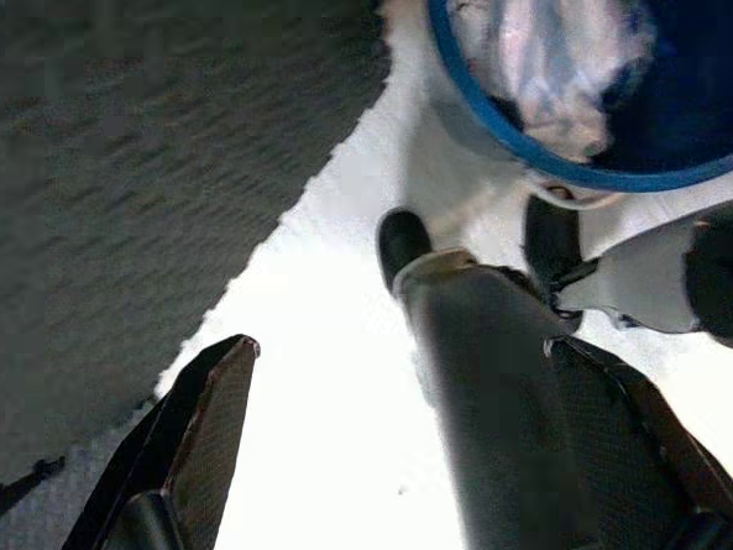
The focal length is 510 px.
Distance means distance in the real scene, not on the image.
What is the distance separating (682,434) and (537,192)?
55.1 centimetres

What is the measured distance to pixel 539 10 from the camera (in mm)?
468

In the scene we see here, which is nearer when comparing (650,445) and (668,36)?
(650,445)

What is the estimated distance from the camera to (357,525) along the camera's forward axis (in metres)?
0.669

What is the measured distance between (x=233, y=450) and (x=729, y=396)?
794 mm

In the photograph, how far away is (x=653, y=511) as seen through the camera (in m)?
0.073

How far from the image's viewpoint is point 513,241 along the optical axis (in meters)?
0.632

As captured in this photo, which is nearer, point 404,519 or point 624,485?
point 624,485

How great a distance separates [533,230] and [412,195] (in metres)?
0.154

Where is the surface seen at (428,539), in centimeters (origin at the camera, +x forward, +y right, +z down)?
(68.0, 8.4, 35.8)

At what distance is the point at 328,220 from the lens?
61.1cm

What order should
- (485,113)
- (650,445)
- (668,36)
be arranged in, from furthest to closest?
1. (668,36)
2. (485,113)
3. (650,445)

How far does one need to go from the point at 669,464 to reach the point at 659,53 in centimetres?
58.4

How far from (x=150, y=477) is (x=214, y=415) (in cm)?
1.7

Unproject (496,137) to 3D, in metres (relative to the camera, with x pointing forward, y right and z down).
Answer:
(0.376, 0.097, -0.102)

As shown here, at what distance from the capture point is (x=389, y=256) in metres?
0.564

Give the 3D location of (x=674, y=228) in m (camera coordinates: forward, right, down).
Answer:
(0.370, 0.227, -0.035)

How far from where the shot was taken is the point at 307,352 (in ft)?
2.072

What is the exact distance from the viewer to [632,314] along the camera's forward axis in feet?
1.412

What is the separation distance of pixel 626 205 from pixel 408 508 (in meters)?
0.487

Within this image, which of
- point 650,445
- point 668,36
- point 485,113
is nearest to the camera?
point 650,445

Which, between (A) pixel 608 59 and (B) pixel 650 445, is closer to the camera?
(B) pixel 650 445

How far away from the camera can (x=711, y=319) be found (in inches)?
12.66
